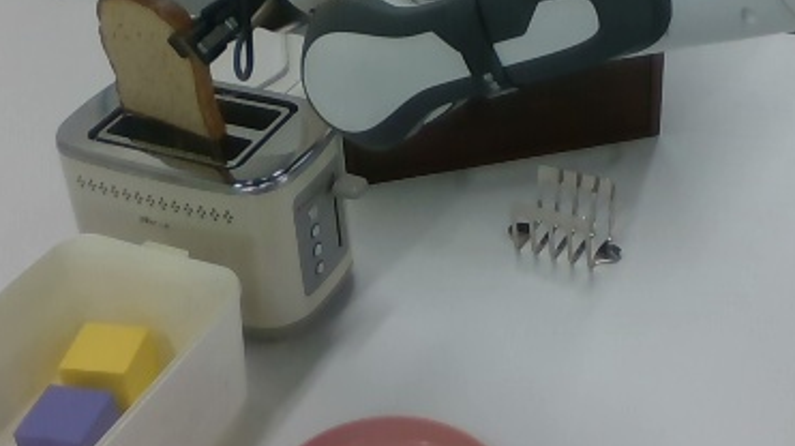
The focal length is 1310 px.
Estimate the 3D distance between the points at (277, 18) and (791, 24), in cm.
40.3
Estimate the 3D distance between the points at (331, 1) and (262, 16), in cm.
7.2
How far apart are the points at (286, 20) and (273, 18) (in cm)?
1.0
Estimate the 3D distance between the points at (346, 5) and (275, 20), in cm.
17.5
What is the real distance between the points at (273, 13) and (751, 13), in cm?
38.8
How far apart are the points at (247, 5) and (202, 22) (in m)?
0.079
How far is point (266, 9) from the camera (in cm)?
97.0
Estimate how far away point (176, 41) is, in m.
1.077
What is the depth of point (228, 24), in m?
1.000
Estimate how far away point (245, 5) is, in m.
0.978
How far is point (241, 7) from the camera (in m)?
0.982
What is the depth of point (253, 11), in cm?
97.7
